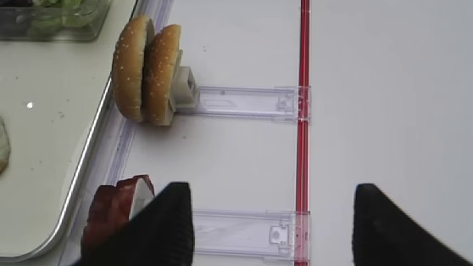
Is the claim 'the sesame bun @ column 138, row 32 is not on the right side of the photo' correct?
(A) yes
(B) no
(A) yes
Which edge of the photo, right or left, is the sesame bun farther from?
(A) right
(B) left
(A) right
